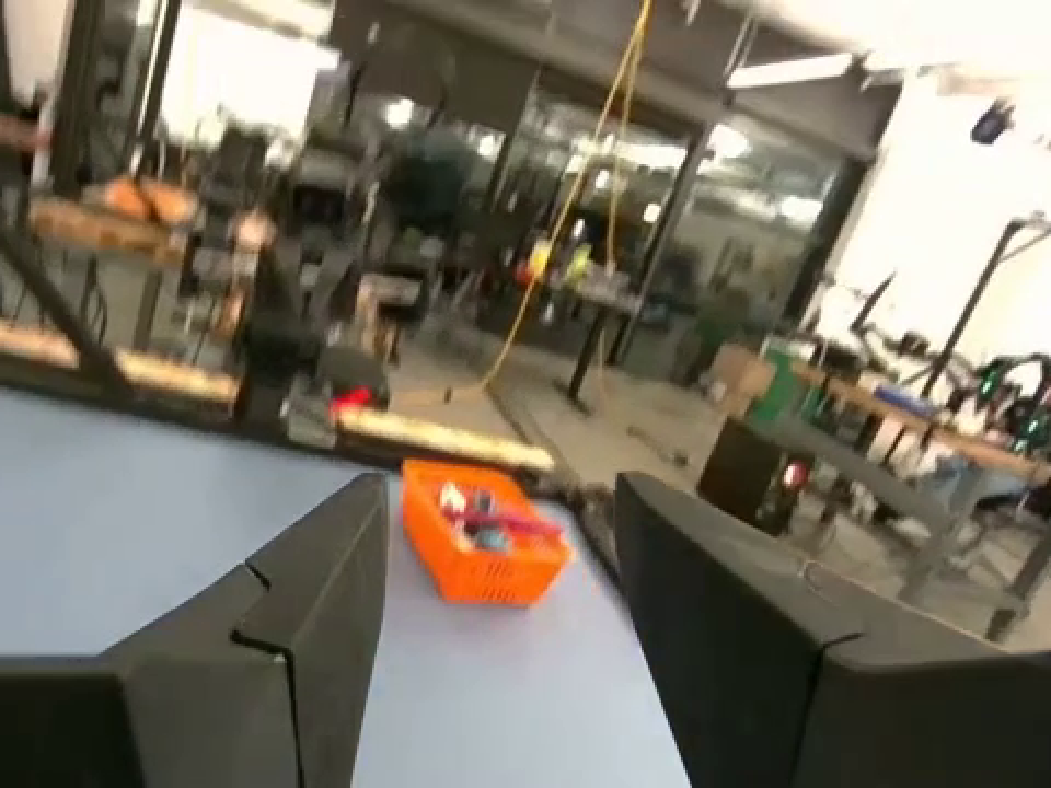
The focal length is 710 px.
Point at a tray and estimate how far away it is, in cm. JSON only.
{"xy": [509, 563], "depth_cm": 58.9}
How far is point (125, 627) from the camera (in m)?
0.453
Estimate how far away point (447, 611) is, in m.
0.584
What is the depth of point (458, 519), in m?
0.658
